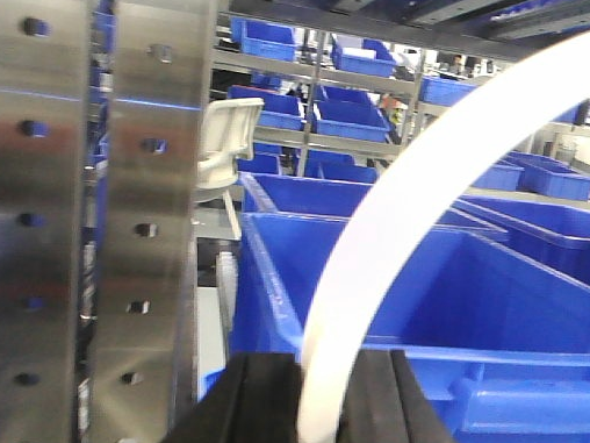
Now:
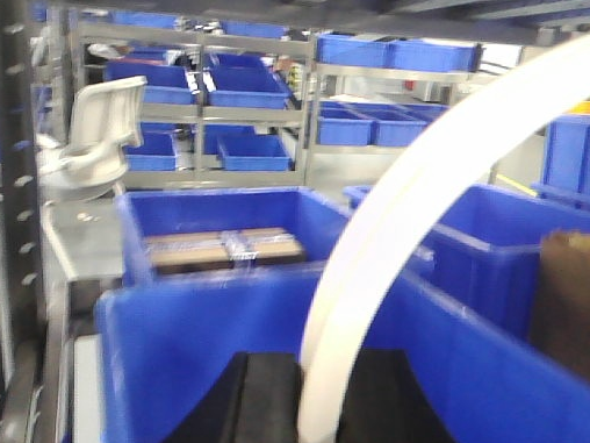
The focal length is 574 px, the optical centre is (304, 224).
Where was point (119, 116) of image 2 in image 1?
[237, 131]
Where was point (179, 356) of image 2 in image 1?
[292, 269]
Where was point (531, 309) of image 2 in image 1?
out of view
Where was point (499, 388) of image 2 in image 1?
[547, 307]
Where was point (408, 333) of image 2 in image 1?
[477, 279]
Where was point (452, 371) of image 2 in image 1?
[510, 302]
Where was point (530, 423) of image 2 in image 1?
[567, 329]
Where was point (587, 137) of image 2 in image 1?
out of view
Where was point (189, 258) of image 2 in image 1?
hidden
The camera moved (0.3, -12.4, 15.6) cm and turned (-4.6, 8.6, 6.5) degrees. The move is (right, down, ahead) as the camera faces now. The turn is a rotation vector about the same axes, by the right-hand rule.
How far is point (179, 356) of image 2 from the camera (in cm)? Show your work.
Match in image 1: (292, 269)
Lens distortion: small
Corrected for the turn = (292, 269) rotated by (4.6, -8.6, -6.5) degrees = (208, 229)
Parallax in y = 229 - 356 = -127 px
Pixels from centre = 229 - 224 = 5 px
Depth = (focal length * move down - pixels from centre * move ahead) / parallax = (574 * (-12.4) - 5 * 15.6) / (-127) = (-7117.6 - 78) / (-127) = -7195.6 / (-127) = 56.7 cm
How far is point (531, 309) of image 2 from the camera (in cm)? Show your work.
Match in image 1: out of view, so can't triangulate
Depth by eye: about 77.7 cm
